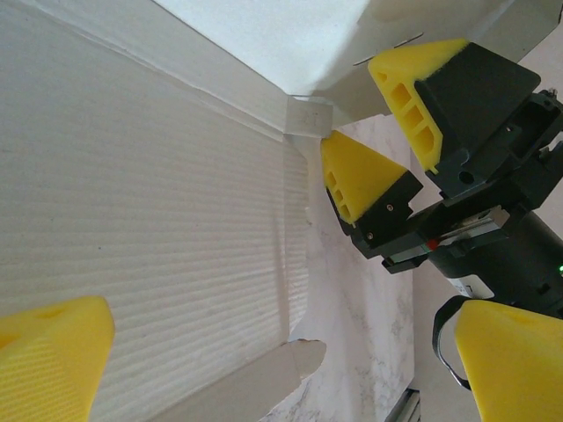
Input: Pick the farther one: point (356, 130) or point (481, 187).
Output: Point (356, 130) is further.
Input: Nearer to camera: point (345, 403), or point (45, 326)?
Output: point (45, 326)
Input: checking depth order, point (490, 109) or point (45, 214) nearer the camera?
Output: The closer one is point (45, 214).
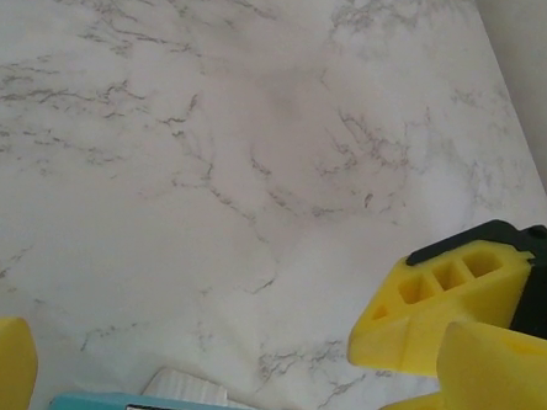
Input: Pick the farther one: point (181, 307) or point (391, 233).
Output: Point (391, 233) is further.
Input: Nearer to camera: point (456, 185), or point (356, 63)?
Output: point (356, 63)
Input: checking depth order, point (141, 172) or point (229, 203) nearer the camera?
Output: The closer one is point (141, 172).
